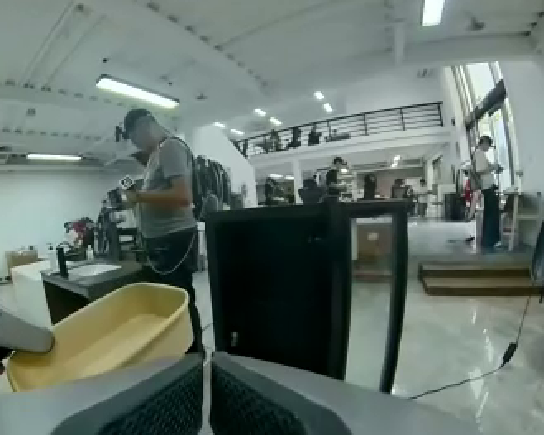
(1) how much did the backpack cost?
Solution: can't tell from the photo
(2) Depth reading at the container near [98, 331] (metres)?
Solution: 0.21 m
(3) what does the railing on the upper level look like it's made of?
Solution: dark painted metal
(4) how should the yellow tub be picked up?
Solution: grip the rim and keep it level
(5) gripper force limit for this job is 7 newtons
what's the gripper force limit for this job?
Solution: the gripper force limit is 7 newtons.
